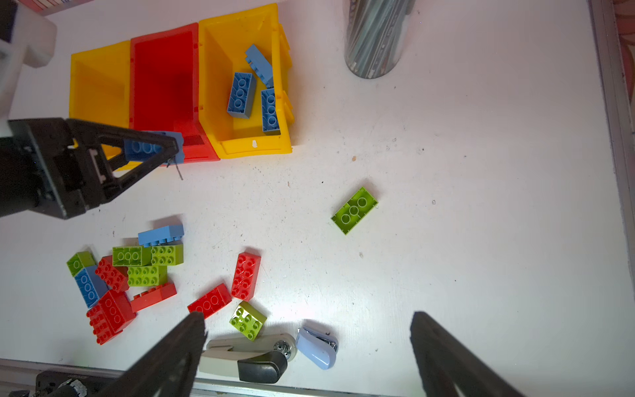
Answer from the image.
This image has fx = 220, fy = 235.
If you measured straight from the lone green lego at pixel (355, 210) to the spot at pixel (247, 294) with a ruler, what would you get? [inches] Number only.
8.0

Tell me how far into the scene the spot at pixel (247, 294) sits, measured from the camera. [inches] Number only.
13.6

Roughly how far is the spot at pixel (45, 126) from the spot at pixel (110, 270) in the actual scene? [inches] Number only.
13.8

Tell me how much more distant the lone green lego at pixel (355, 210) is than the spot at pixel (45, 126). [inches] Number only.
6.8

